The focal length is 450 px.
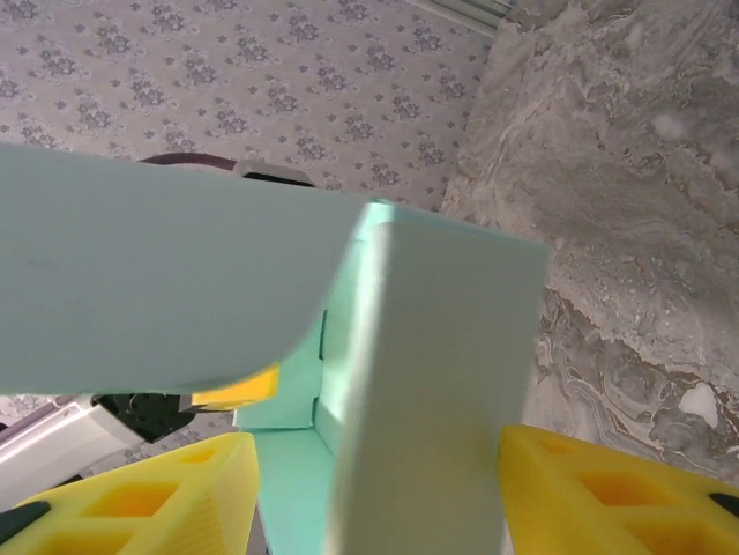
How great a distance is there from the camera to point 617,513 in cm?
5.8

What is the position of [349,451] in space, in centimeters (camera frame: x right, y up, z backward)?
(-0.4, -3.0, -7.9)

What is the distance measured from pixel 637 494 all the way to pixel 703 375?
0.645ft

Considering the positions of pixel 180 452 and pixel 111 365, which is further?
pixel 180 452

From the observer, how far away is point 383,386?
7.9cm

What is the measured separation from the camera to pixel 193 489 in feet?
0.22

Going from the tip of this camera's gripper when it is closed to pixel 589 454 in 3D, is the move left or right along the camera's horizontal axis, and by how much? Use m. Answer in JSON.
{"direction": "right", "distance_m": 0.035}

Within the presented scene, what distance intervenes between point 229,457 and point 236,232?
3.9 centimetres

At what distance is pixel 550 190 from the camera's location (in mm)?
413

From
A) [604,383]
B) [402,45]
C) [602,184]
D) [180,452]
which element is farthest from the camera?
[402,45]

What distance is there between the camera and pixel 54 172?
0.06m

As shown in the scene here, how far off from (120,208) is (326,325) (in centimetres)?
16.8

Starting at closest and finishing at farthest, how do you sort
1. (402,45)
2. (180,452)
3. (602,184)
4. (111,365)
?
(111,365)
(180,452)
(602,184)
(402,45)

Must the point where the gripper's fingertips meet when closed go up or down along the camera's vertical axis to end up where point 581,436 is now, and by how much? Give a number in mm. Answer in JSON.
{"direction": "down", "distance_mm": 67}

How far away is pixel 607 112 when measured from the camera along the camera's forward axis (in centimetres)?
36.0

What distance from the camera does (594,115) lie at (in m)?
0.38

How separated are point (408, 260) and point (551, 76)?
1.592 ft

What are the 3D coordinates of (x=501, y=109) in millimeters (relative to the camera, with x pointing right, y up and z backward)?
(170, 220, -586)

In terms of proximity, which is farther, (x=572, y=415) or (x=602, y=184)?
(x=602, y=184)

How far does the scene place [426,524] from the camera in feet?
0.28

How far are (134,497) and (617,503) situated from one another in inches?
3.05

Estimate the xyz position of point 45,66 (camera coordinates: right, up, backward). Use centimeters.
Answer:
(-48.0, 31.2, -65.9)

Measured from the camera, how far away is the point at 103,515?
6.6 cm

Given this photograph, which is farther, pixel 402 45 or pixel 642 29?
pixel 402 45

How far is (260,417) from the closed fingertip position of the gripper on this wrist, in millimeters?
136

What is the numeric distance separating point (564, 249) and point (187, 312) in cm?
35.6

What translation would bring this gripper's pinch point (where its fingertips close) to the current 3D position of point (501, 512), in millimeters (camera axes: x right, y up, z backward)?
(26, -14, -1)
